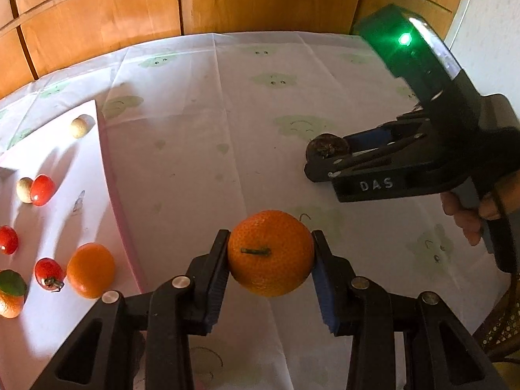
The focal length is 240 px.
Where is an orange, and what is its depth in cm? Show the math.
Location: (270, 246)
Edge pixels: (227, 253), (313, 253)
Size in pixels = 313 - 227 = 86 px
Physical size: about 3.6 cm
Depth = focal length * physical size / size in pixels = 240 * 3.6 / 86 = 10.0 cm
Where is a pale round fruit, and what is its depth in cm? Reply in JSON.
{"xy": [80, 126], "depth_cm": 20.4}
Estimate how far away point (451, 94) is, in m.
0.086
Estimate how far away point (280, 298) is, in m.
0.150
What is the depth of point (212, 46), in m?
0.365
